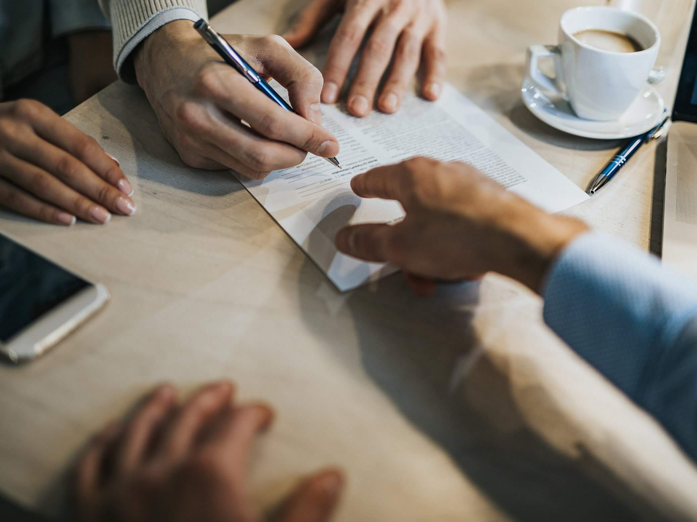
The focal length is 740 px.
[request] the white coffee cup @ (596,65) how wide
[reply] 0.099 meters
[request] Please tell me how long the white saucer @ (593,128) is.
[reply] 0.120 meters
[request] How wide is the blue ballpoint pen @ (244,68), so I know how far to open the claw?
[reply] 0.008 meters
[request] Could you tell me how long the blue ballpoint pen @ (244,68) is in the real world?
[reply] 0.150 meters
